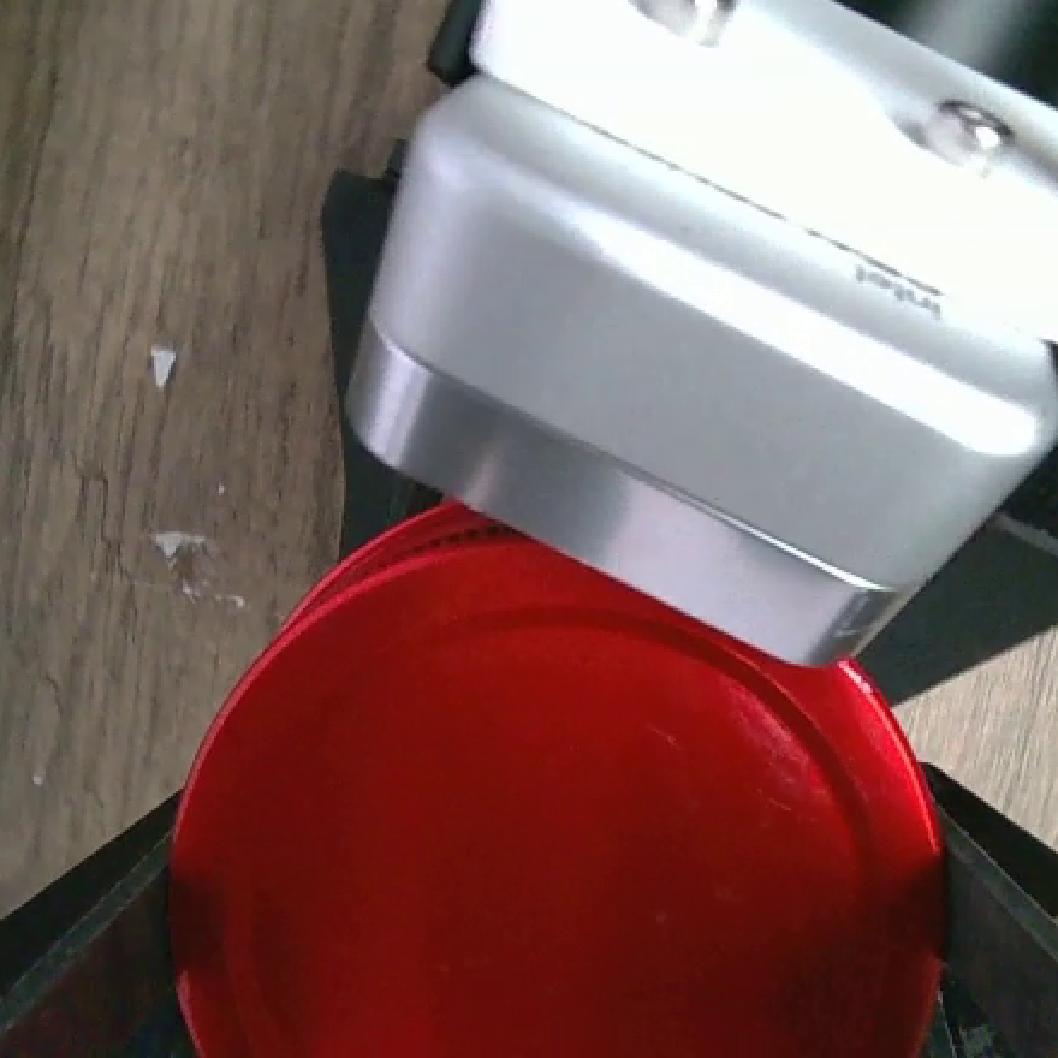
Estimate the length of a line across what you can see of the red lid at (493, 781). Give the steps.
Physical size ~ 5.8 cm
Edge pixels: (191, 781), (922, 781)
Apparent size = 922 - 191 = 731 px
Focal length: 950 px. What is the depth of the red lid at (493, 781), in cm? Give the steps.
Depth = focal length * physical size / apparent size = 950 * 5.8 / 731 = 7.5 cm
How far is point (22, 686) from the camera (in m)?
0.200
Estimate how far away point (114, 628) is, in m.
0.198
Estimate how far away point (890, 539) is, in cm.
5.6
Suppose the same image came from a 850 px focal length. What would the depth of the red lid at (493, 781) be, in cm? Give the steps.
Depth = focal length * physical size / apparent size = 850 * 5.8 / 731 = 6.7 cm
